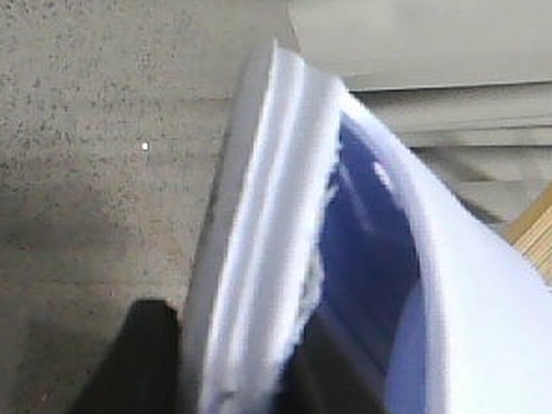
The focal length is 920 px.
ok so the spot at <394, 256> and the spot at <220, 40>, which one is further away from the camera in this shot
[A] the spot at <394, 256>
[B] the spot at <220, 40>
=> [B] the spot at <220, 40>
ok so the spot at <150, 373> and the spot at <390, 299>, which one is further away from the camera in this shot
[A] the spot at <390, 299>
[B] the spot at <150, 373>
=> [A] the spot at <390, 299>
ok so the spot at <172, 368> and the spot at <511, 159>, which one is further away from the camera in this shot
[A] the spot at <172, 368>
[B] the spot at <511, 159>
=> [B] the spot at <511, 159>
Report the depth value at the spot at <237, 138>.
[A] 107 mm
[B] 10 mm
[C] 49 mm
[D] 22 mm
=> [A] 107 mm
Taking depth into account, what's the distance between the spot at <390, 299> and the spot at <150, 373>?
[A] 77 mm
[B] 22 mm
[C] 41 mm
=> [A] 77 mm
